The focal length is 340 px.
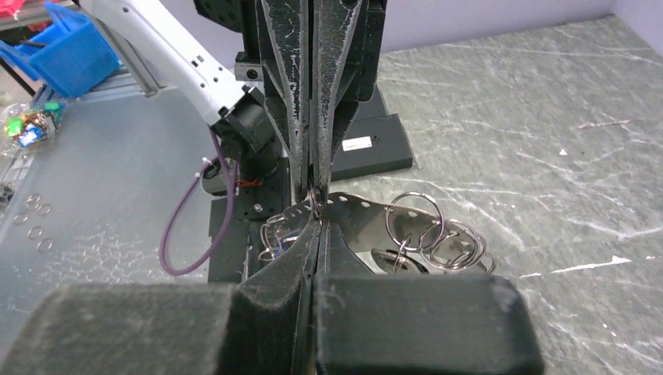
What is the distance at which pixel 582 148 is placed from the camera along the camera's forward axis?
1.732 feet

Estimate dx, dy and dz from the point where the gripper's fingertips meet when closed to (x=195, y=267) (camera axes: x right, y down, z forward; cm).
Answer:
(-18.0, 8.8, 29.4)

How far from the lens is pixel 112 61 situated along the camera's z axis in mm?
768

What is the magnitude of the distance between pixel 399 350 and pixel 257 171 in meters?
0.516

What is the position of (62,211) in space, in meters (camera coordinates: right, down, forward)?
(-0.467, 0.043, 0.569)

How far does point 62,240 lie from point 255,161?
0.341 meters

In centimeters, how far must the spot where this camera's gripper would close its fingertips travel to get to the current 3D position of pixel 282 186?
39.7

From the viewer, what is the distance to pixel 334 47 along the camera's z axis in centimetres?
13.1

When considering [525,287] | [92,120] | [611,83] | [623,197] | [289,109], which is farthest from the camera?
[92,120]

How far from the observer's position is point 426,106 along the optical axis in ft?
2.021

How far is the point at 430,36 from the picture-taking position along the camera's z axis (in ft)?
2.387

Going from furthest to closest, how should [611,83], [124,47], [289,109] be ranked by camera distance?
[124,47] > [611,83] > [289,109]

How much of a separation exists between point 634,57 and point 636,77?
0.060m

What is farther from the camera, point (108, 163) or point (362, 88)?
point (108, 163)

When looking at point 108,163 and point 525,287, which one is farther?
point 108,163

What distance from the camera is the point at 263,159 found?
515 mm

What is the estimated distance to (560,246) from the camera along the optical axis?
1.458ft

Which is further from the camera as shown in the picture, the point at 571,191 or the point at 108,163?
the point at 108,163

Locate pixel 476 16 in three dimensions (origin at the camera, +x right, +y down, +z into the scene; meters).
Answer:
(0.290, -0.355, 0.704)

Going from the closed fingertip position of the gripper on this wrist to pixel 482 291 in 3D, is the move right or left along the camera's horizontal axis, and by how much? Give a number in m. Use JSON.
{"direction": "right", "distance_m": 0.020}

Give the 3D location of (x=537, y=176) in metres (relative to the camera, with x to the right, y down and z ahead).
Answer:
(0.302, -0.015, 0.509)

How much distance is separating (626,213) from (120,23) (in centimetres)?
68.5

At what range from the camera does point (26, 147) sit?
649 mm

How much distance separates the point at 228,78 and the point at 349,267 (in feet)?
1.345

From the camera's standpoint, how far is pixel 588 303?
40.3 cm

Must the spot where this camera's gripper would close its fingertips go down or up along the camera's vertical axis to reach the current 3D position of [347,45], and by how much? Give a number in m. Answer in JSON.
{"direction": "up", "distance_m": 0.074}
